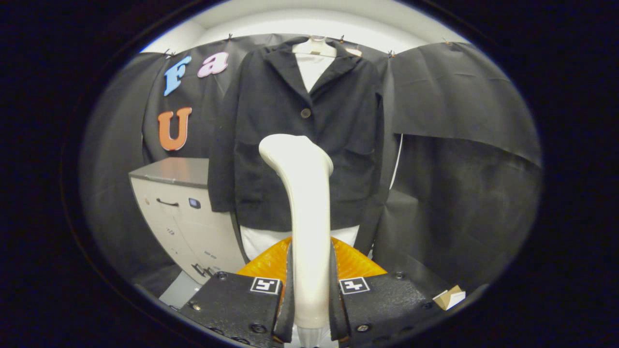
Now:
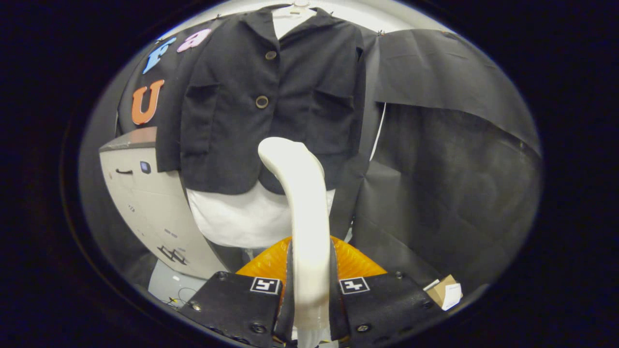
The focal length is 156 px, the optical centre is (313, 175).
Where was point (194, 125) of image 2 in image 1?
[248, 178]
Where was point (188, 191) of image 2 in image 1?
[242, 228]
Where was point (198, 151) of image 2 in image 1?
[252, 199]
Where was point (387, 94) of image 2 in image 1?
[403, 125]
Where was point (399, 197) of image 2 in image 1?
[416, 221]
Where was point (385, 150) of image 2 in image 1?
[403, 179]
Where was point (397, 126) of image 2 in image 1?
[414, 155]
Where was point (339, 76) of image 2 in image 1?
[363, 131]
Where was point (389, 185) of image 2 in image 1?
[407, 211]
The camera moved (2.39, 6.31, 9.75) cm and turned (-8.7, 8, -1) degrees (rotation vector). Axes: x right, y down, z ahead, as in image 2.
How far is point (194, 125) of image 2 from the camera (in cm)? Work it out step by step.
In image 1: (248, 178)
Lens distortion: too large to triangulate
Depth by eye: about 21.2 cm
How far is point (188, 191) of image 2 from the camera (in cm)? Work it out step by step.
In image 1: (242, 228)
Lens distortion: too large to triangulate
Depth by eye: about 24.8 cm
